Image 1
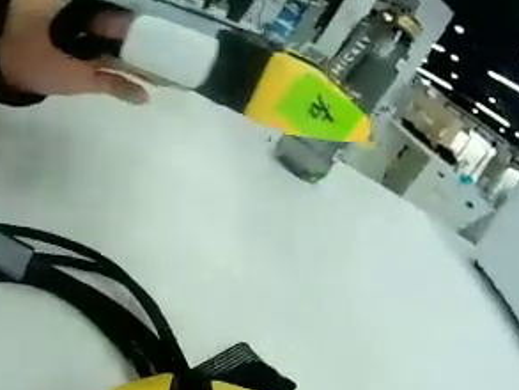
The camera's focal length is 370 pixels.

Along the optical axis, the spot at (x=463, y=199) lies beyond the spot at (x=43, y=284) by 2.423 meters.
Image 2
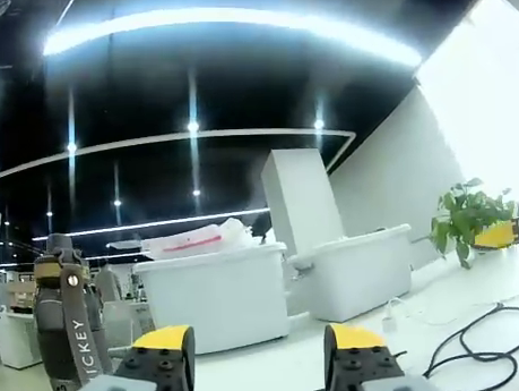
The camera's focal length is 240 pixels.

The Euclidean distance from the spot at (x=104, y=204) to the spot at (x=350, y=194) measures 4.632 meters.
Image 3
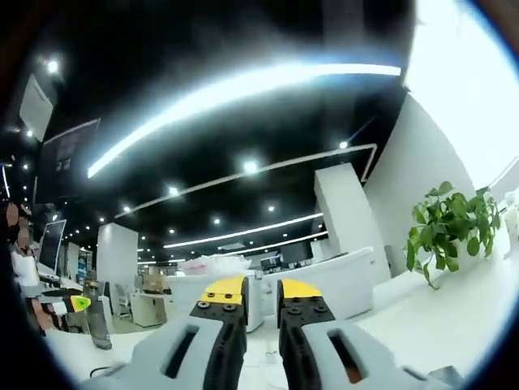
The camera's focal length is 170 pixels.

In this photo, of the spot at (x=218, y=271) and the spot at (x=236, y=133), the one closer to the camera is the spot at (x=218, y=271).
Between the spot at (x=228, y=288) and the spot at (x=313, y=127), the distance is 2.770 meters.
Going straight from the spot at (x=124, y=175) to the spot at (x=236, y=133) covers 2.528 meters.
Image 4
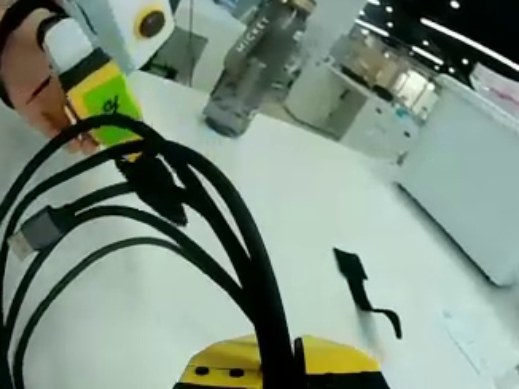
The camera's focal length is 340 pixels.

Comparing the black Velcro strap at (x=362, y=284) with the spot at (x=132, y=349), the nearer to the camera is the spot at (x=132, y=349).
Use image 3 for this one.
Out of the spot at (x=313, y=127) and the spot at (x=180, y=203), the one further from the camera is the spot at (x=180, y=203).
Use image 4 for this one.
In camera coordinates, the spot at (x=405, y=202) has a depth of 0.658 meters.
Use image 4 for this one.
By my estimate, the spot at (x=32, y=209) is 0.203 meters from the camera.
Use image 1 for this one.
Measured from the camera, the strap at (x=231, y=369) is 0.149 meters away.
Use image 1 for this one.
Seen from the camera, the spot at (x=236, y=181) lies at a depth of 0.326 meters.
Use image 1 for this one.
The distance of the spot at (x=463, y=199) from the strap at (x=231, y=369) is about 2.872 meters.
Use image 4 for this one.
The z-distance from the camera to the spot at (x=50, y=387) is 0.122 meters.
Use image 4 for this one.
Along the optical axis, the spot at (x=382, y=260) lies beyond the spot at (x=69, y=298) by 0.231 meters.
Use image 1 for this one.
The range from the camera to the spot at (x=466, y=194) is 2.544 meters.
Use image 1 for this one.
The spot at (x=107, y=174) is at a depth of 0.227 meters.
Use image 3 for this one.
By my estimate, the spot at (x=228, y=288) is 0.083 meters from the camera.
